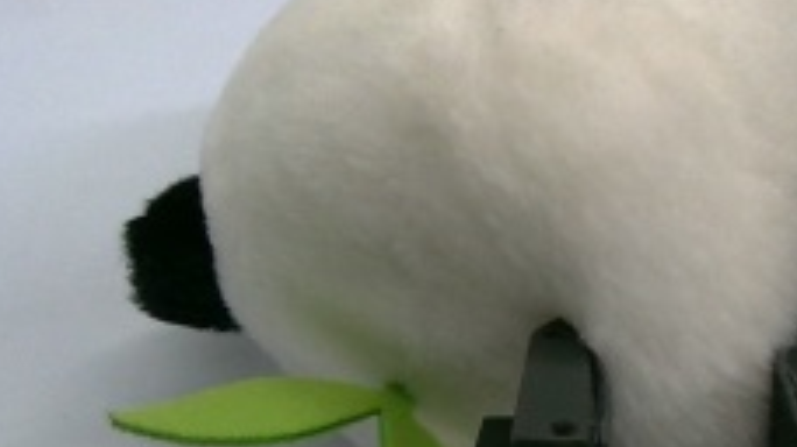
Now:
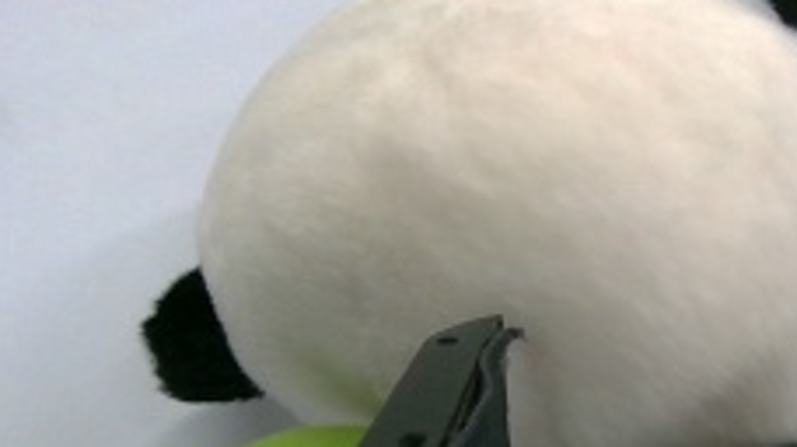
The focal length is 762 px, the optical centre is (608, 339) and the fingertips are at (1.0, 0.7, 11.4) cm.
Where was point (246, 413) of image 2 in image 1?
[218, 345]
